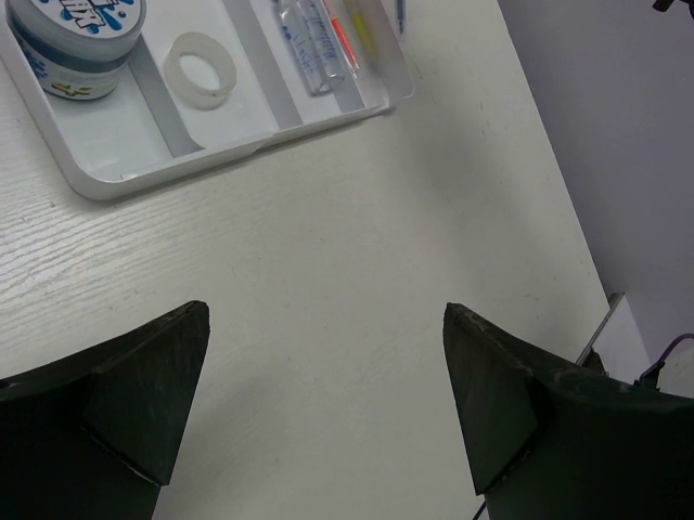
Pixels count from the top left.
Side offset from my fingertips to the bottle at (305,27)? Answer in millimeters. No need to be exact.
Left by 28 millimetres

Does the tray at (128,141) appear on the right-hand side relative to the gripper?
No

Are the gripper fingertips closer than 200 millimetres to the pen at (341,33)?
No

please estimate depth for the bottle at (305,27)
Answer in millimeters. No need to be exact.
Around 382 millimetres

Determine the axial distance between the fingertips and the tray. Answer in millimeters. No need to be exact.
Around 170 millimetres

